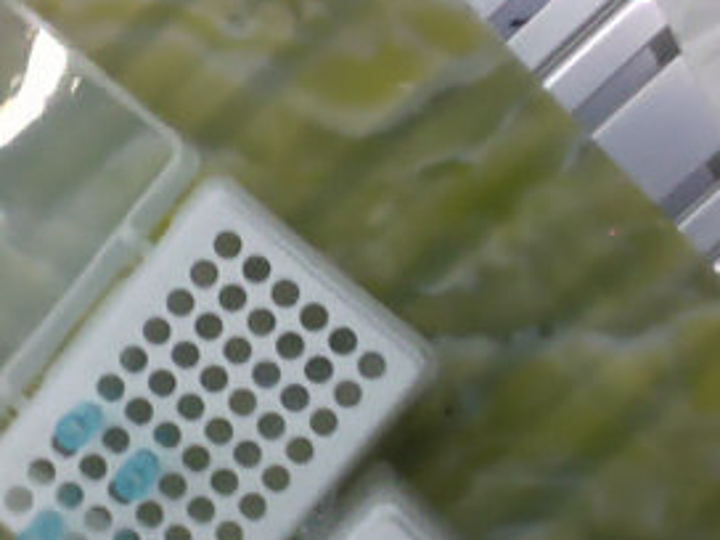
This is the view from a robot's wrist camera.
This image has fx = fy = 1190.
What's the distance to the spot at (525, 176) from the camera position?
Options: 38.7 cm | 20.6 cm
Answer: 38.7 cm
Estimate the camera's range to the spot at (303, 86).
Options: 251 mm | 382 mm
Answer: 382 mm
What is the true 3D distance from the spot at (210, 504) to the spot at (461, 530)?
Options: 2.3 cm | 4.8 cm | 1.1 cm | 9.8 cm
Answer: 9.8 cm
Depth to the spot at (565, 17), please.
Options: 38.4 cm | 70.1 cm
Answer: 38.4 cm
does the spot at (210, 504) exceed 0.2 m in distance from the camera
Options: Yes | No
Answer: Yes
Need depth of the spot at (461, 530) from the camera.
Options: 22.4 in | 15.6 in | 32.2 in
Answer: 15.6 in
